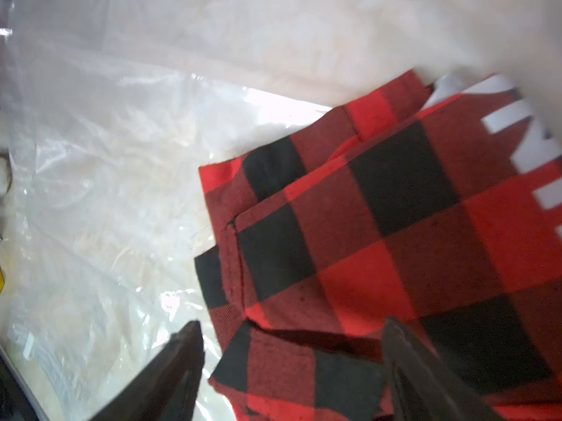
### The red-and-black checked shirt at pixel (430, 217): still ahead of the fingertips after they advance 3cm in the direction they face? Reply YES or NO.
YES.

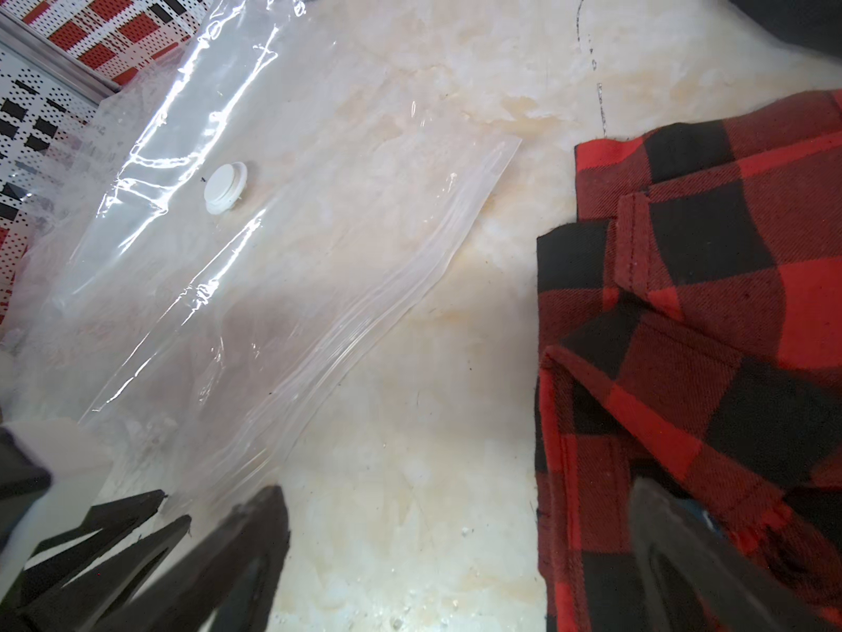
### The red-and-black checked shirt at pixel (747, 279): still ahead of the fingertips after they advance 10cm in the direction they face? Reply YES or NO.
NO.

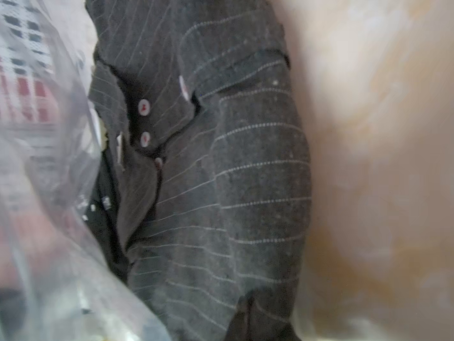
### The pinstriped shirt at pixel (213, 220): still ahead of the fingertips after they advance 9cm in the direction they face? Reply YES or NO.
NO.

